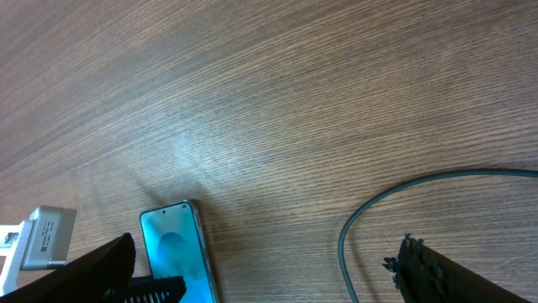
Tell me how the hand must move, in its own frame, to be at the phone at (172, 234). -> 3.5 in left, 4.2 in down, 5.1 in forward
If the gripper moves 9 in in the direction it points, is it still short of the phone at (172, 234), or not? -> No
